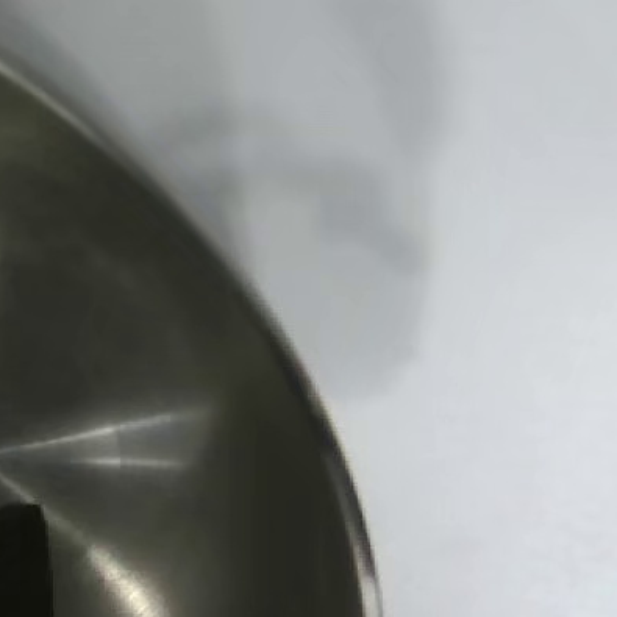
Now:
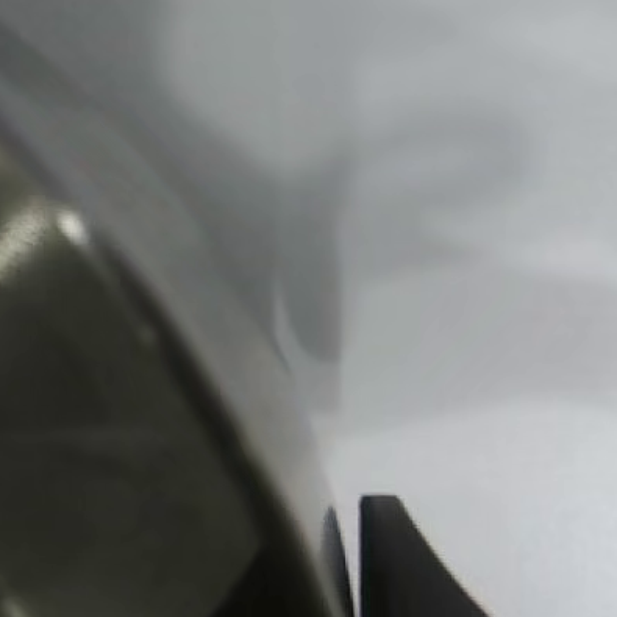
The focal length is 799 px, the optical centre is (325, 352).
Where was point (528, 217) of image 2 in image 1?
[380, 238]
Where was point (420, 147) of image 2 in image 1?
[302, 187]
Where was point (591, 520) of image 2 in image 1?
[436, 466]
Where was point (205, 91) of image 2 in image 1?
[144, 145]
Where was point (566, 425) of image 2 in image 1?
[414, 392]
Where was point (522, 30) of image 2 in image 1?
[369, 107]
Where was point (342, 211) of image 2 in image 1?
[246, 233]
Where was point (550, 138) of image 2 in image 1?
[392, 181]
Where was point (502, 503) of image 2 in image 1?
[370, 455]
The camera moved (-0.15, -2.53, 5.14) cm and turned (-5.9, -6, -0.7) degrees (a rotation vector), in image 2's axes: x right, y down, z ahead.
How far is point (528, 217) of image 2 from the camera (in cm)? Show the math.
In image 1: (380, 238)
Lens distortion: small
With the camera's turn undone = (380, 238) rotated by (5.9, 6, 0.7) degrees = (469, 152)
Disparity in y = 152 - 217 = -65 px
Pixels from centre = 152 - 352 = -200 px
Depth = (focal length * move down - pixels from centre * move ahead) / disparity = (799 * (-2.53) - (-200) * 5.14) / (-65) = (-2021.47 - (-1028)) / (-65) = -993.47 / (-65) = 15.3 cm
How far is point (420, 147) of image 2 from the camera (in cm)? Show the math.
In image 1: (302, 187)
Lens distortion: small
With the camera's turn undone = (302, 187) rotated by (5.9, 6, 0.7) degrees = (389, 99)
Disparity in y = 99 - 147 = -48 px
Pixels from centre = 99 - 352 = -253 px
Depth = (focal length * move down - pixels from centre * move ahead) / disparity = (799 * (-2.53) - (-253) * 5.14) / (-48) = (-2021.47 - (-1300.42)) / (-48) = -721.05 / (-48) = 15.0 cm
